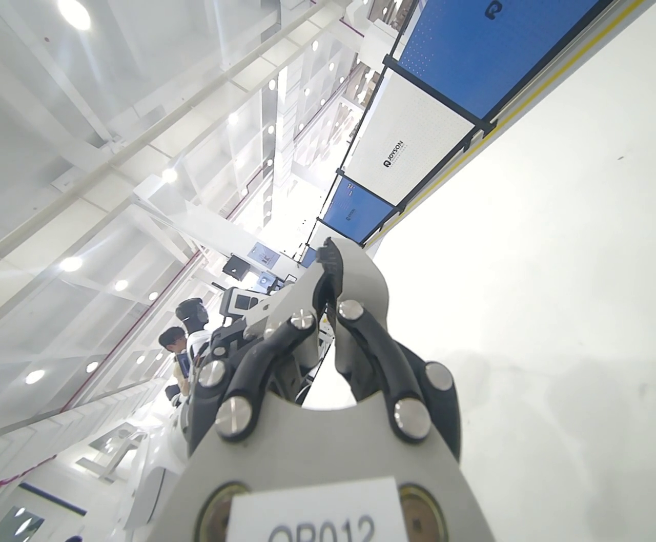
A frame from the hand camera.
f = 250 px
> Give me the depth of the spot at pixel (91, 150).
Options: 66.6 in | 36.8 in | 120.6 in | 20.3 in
120.6 in
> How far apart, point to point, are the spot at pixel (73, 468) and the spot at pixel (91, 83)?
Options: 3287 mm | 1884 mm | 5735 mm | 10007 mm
5735 mm
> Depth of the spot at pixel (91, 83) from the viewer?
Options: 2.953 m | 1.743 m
2.953 m
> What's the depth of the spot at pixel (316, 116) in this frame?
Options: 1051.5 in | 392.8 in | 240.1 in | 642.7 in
240.1 in
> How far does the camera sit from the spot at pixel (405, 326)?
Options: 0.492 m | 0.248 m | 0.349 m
0.349 m
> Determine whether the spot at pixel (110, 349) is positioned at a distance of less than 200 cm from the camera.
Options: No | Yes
No
